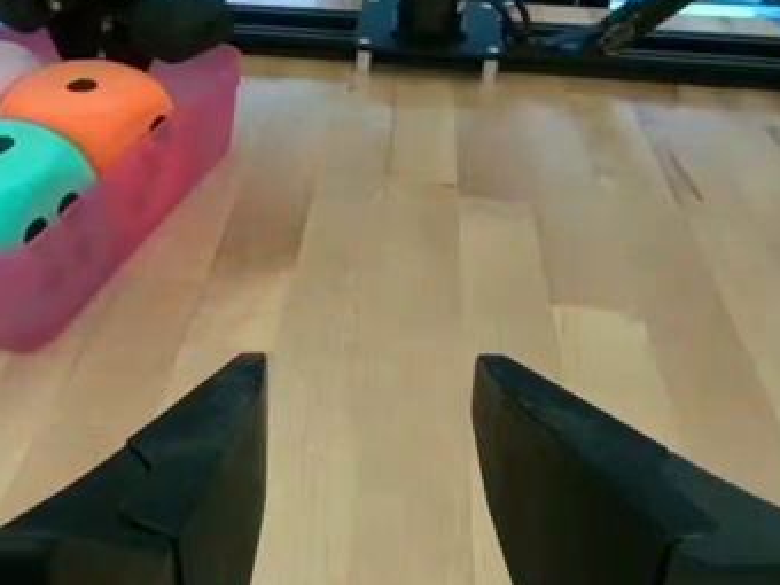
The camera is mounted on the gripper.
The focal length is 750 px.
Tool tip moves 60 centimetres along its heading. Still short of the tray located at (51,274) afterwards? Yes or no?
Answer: no
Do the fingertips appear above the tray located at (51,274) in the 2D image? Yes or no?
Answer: No.
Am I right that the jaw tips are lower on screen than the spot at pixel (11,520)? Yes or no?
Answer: No.
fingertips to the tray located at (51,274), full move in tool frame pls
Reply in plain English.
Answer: Move the gripper 12.8 centimetres to the left, 7.4 centimetres down and 23.5 centimetres forward.
